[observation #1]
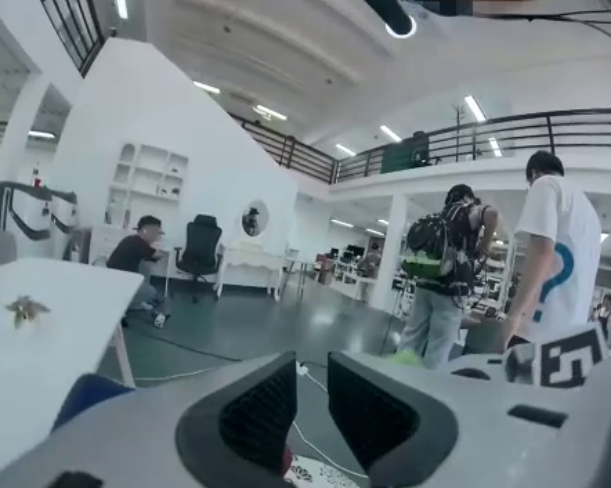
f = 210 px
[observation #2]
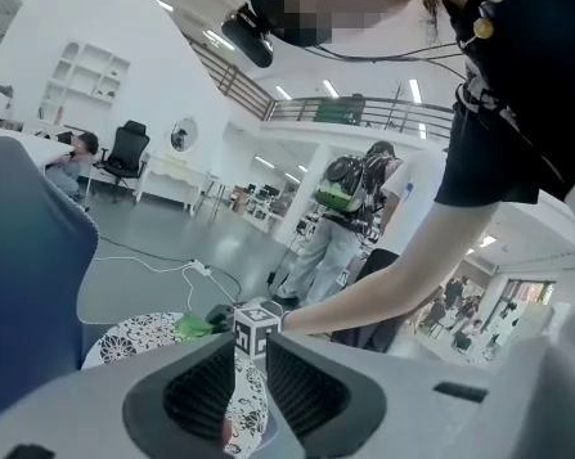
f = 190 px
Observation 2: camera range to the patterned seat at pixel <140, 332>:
0.3 m
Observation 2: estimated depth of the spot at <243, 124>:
3.7 m
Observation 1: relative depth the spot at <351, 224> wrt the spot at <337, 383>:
4.2 m
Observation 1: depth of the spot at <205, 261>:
2.3 m
